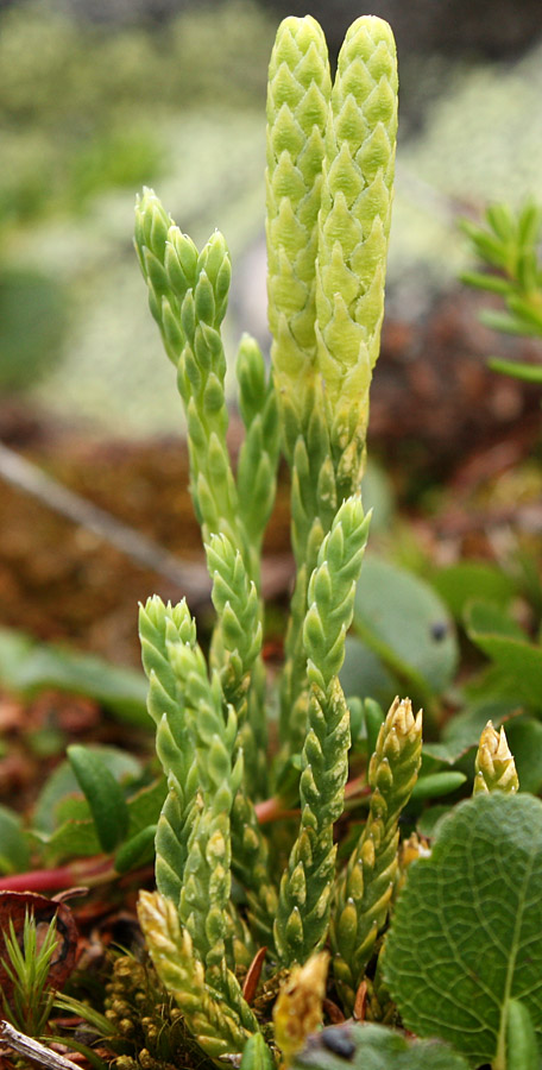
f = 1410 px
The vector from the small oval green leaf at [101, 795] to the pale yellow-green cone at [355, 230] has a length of 3 cm.
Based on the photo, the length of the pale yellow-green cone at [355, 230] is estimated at 2 cm.
